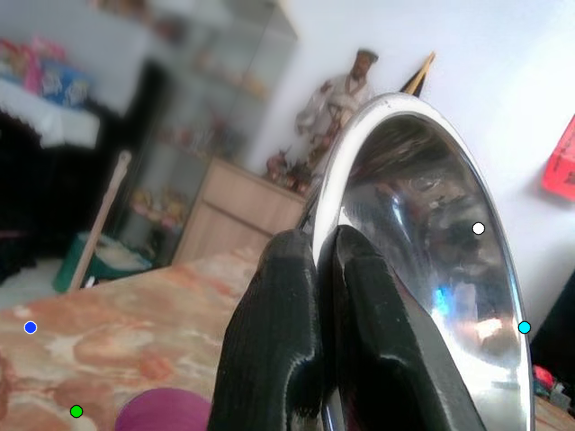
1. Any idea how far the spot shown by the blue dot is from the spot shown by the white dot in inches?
approx 16.8 inches
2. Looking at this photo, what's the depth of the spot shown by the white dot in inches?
Approximately 7.4 inches.
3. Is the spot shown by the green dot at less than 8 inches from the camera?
no
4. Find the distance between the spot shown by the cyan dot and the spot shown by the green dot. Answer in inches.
Close to 13.4 inches.
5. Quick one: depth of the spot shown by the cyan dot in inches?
Looks like 7.5 inches.
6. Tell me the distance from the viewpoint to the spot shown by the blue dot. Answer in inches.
Estimated at 15.0 inches.
